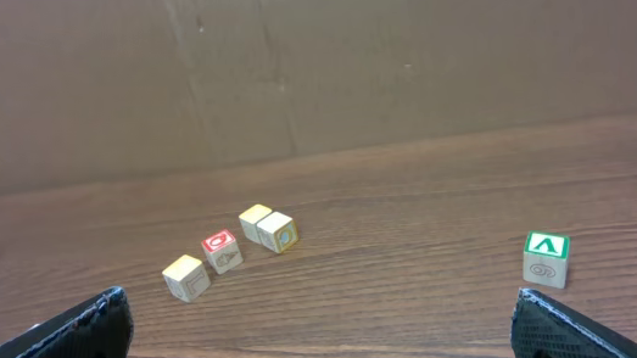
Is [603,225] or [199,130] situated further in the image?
[199,130]

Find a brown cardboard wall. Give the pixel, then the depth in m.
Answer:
[297, 57], 0.586 m

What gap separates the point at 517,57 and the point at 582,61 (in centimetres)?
8.4

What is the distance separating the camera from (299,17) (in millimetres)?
557

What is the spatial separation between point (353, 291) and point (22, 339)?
31.2cm

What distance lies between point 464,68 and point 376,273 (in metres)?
0.34

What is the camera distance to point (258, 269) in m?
0.41

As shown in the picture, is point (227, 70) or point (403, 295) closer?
point (403, 295)

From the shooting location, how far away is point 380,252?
1.310 feet

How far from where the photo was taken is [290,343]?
324mm

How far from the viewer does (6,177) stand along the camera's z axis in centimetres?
80.8

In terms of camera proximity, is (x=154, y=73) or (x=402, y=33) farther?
(x=154, y=73)

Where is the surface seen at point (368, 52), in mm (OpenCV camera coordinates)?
(72, -182, 565)

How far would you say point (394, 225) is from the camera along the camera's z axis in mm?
434

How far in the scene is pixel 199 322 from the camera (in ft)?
1.21

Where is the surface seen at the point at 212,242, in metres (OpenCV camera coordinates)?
(-0.112, 0.067, 0.421)

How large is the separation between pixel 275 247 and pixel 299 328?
109 millimetres

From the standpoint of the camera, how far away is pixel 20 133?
74.7 cm
